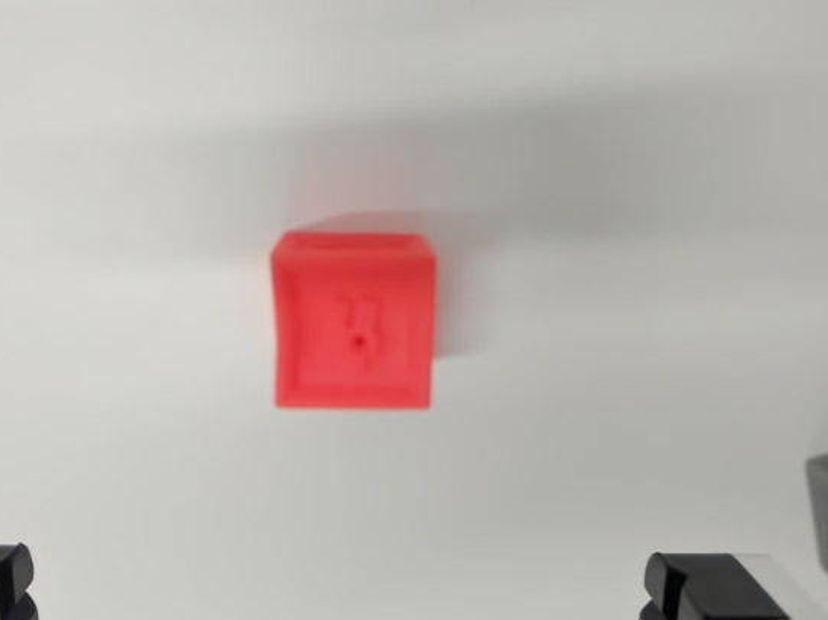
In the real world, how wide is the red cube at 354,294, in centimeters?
~5.2 centimetres
